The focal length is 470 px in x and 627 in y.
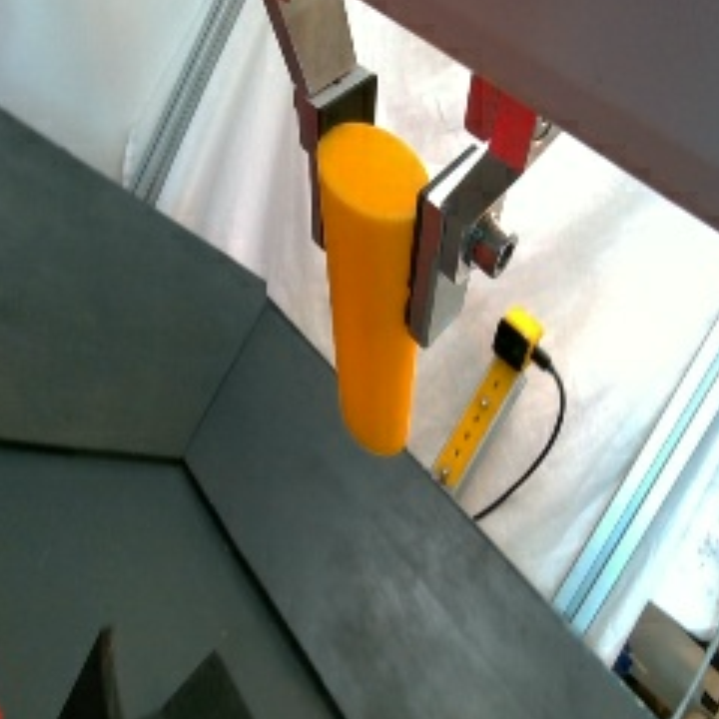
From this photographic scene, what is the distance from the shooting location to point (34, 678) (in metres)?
0.259

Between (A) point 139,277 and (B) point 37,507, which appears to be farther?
(A) point 139,277

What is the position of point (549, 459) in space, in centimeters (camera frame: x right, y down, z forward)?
(22.9, 9.1, 56.6)

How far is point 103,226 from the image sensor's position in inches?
17.87

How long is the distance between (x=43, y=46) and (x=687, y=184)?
1.032 m

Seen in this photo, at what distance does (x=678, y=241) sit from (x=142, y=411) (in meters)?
0.619

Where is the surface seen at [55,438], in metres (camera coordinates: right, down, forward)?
(-0.260, 0.051, 0.395)

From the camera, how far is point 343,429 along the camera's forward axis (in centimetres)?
55.2

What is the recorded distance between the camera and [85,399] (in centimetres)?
42.1

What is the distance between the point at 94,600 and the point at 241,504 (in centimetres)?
17.7

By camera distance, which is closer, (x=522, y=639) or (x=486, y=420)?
(x=522, y=639)

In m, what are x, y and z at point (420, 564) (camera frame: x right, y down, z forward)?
(0.061, 0.154, 0.468)

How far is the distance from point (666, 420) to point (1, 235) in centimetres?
65.2

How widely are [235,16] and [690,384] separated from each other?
3.031 feet

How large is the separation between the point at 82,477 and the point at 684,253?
661 millimetres

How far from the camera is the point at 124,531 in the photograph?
38.8 centimetres

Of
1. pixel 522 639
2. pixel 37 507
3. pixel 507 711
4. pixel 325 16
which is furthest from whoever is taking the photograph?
pixel 522 639

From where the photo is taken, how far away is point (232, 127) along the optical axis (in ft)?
2.948

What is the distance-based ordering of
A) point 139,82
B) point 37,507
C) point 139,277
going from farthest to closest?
point 139,82
point 139,277
point 37,507

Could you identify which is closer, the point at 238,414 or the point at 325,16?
the point at 325,16

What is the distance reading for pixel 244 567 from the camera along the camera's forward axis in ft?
1.502

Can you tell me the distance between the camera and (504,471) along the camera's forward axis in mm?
594

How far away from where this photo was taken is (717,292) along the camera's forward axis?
1.738ft
